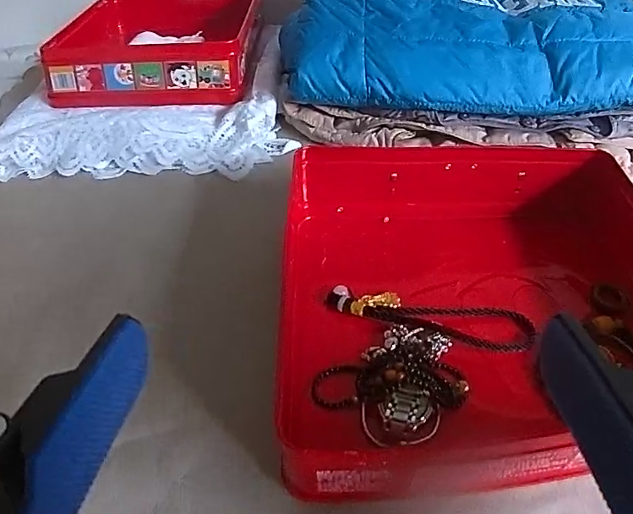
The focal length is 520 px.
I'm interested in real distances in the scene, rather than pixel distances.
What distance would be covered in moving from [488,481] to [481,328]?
0.12m

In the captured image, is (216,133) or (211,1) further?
(211,1)

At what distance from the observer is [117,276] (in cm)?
36.3

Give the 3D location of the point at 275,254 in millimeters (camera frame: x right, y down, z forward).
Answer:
(-30, -2, 381)

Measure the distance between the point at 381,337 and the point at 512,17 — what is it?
355 millimetres

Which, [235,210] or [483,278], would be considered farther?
[235,210]

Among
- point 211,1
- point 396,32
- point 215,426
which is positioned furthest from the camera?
point 211,1

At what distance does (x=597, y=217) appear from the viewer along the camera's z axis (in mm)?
371

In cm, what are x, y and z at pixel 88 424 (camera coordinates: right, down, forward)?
(-4.2, 3.2, 8.7)

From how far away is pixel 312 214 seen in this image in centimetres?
40.0

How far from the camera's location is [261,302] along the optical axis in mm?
347

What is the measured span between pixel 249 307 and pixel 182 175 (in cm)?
16.7

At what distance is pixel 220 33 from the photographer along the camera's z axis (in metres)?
0.66

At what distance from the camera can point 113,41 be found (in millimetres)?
651

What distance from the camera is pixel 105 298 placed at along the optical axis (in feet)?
1.14

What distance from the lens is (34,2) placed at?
650 millimetres

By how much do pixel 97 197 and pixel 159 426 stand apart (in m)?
0.23

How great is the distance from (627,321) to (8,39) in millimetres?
906

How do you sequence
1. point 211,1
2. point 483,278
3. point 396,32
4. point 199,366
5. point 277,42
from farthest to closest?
point 211,1
point 277,42
point 396,32
point 483,278
point 199,366

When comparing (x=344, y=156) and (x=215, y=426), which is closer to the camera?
(x=215, y=426)

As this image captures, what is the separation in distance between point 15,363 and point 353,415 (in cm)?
22.2

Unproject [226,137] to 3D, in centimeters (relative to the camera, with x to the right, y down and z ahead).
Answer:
(-8.4, -10.8, 46.3)

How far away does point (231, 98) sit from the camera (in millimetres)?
503
